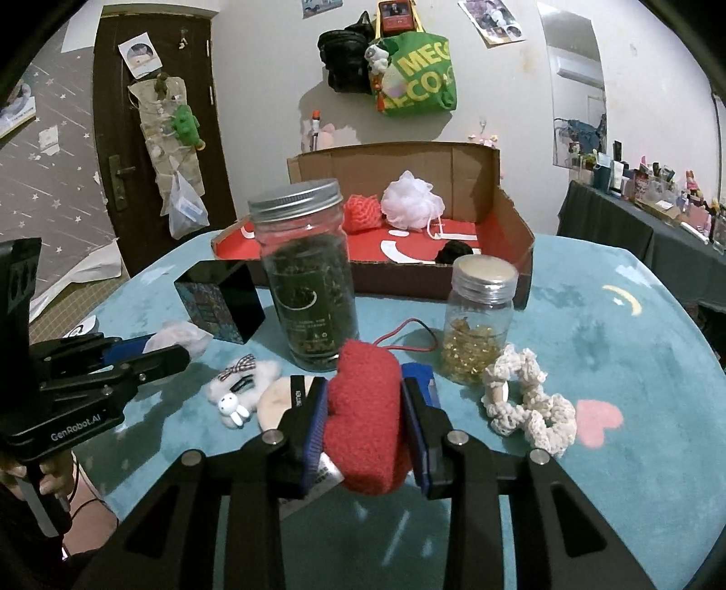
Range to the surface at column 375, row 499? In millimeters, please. Roughly 121 mm.
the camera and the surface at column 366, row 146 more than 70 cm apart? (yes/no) no
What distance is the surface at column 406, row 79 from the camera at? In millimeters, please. I'd say 765 mm.
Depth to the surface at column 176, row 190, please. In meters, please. Approximately 0.989 m.
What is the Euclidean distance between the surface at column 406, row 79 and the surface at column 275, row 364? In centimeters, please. Somewhere around 111.1 cm.
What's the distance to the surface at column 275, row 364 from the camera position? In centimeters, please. That's 20.1 cm.
